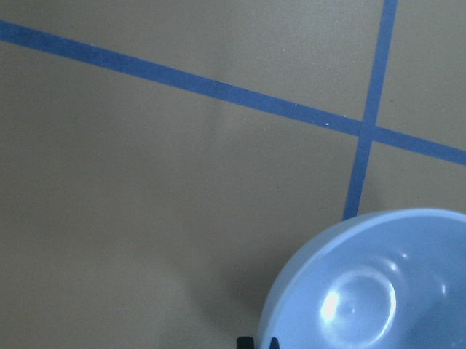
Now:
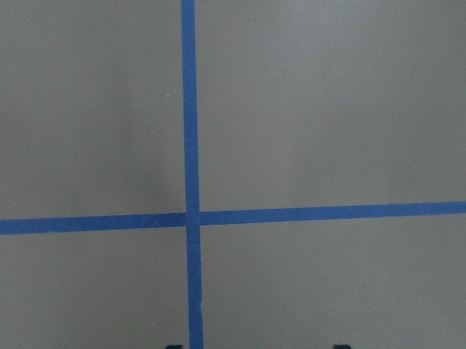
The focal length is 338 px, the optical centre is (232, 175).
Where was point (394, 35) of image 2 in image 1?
out of view
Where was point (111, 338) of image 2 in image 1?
out of view
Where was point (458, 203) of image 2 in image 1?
[76, 42]
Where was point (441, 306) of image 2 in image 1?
[3, 189]
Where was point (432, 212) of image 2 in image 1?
[25, 42]
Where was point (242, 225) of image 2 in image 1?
out of view
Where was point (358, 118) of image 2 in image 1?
out of view
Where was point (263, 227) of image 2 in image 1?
out of view
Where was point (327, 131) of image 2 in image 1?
out of view
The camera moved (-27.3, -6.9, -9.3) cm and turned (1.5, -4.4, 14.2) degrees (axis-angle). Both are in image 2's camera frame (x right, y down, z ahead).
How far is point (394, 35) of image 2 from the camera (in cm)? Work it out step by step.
Match in image 1: out of view, so can't triangulate
Estimated depth ≈ 27.8 cm
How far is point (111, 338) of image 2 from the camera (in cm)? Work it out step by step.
Match in image 1: out of view, so can't triangulate
Estimated depth ≈ 24.2 cm
